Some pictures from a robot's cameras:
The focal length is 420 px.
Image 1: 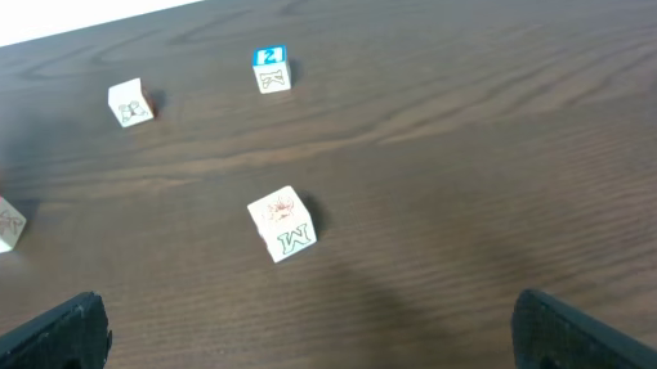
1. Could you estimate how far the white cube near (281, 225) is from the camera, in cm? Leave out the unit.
25.0
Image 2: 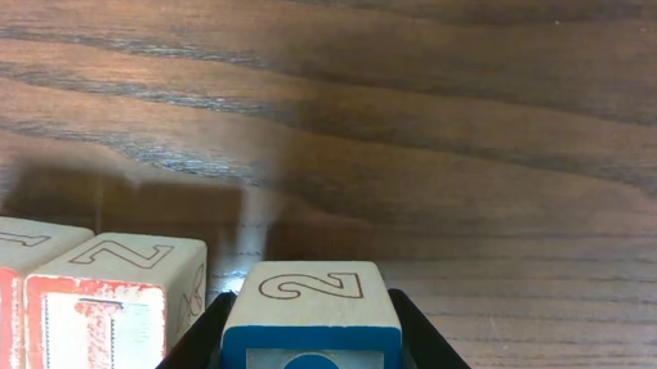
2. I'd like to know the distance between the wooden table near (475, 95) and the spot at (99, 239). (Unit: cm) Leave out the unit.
10.3
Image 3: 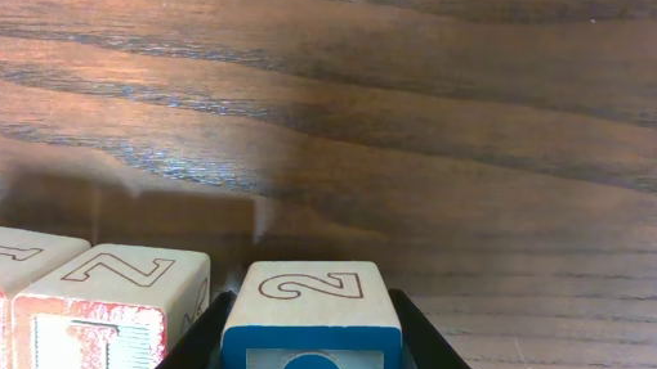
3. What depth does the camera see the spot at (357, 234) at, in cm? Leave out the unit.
10.4
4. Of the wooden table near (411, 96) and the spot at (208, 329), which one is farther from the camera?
wooden table near (411, 96)
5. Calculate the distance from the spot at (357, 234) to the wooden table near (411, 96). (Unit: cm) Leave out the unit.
3.5
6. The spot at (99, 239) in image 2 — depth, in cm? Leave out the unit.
10.5
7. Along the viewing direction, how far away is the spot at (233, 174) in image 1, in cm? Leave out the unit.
31.9
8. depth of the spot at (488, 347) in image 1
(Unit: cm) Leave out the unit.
21.6
